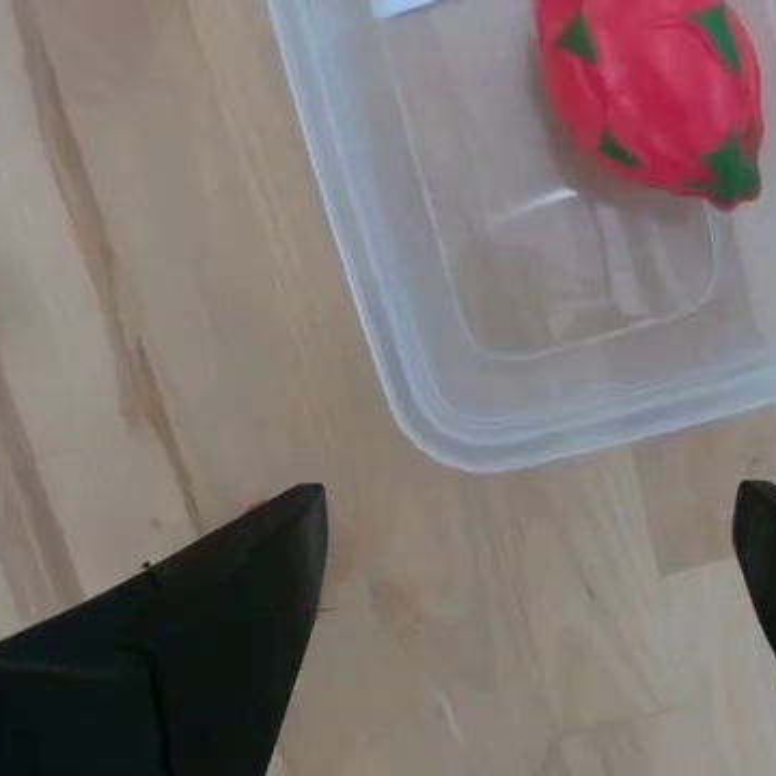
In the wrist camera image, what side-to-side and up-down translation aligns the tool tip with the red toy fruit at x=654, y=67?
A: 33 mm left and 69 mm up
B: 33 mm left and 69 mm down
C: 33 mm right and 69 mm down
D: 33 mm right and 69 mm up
D
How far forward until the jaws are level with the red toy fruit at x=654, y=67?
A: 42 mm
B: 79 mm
B
